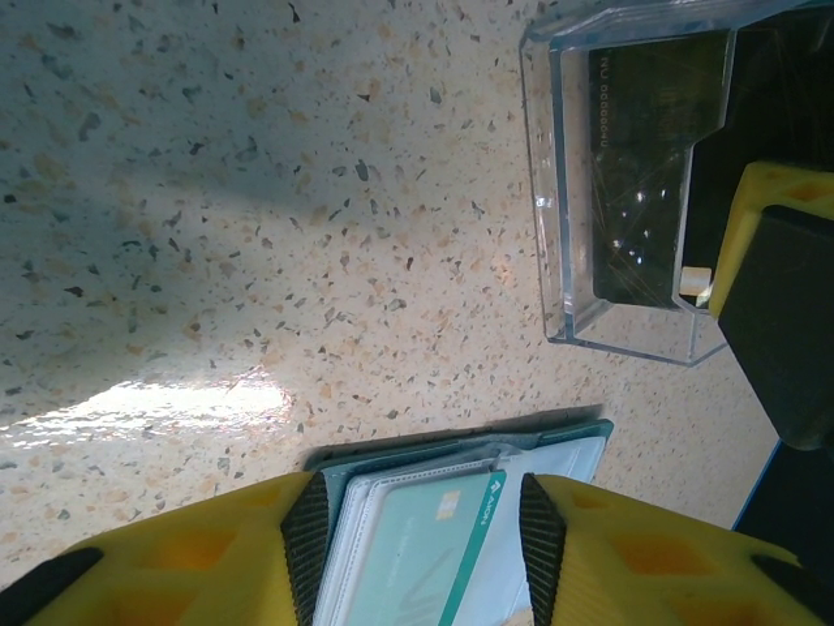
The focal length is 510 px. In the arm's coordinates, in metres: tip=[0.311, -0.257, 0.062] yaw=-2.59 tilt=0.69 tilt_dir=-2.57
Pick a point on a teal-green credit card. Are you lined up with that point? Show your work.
Teal-green credit card: pixel (433, 524)
Going straight down, the gripper lands at: (297, 377)
Gap right in the image: about 0.033 m
Gap up in the image: about -0.066 m
Image right, in the arm's axes = (cos(yaw), sin(yaw)) = (cos(-2.59), sin(-2.59)) = (-0.852, -0.524)
Image up, in the arm's axes = (-sin(yaw), cos(yaw)) = (0.524, -0.852)
Move = gap right * image right + gap up * image up = 0.033 * (-0.852, -0.524) + (-0.066) * (0.524, -0.852) = (-0.063, 0.039) m
Goal = tip + move = (0.311, -0.257) + (-0.063, 0.039) = (0.248, -0.218) m
Length of the move = sqrt((-0.063)^2 + 0.039^2) = 0.074 m
Lined up (within 0.02 m)? 0.074 >= 0.02, so no
